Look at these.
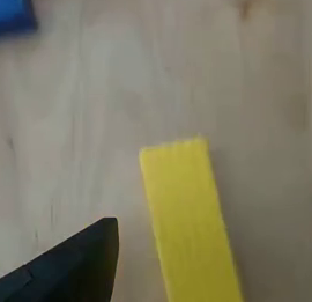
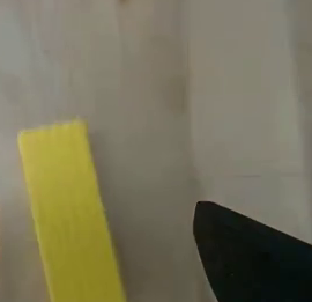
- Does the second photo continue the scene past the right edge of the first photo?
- Yes.
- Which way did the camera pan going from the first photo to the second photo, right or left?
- Right.
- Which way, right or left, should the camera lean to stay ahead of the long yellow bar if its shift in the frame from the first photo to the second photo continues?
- Left.
